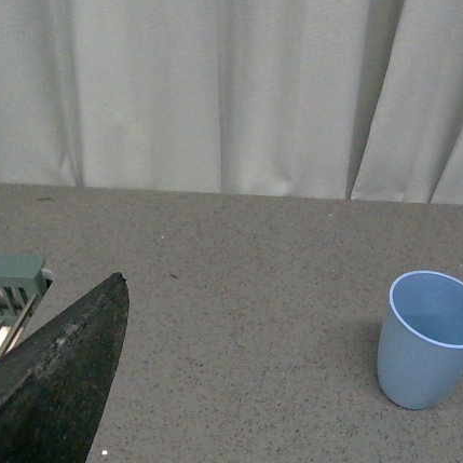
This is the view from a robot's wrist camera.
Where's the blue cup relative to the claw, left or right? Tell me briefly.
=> The blue cup is positioned to the gripper's right.
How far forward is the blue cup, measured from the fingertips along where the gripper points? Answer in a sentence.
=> The remaining forward travel before the fingers are even with the blue cup is 20.7 centimeters.
